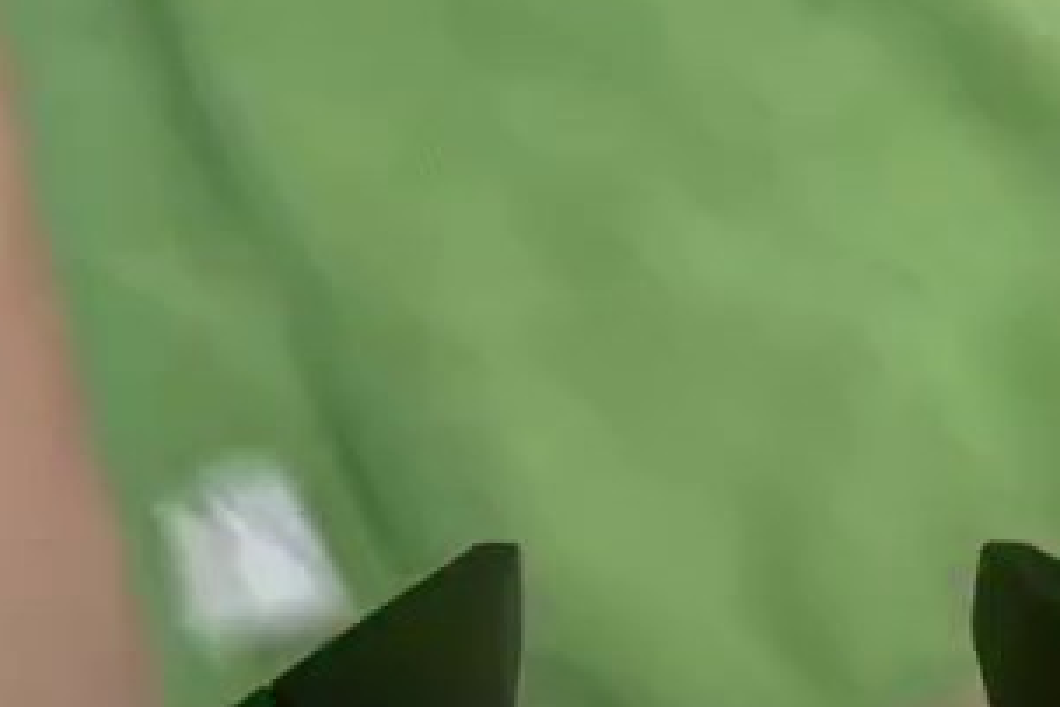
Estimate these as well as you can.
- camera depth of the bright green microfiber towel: 18.7 cm
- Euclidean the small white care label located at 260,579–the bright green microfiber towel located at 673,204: 8.6 cm
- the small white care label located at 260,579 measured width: 1.9 cm
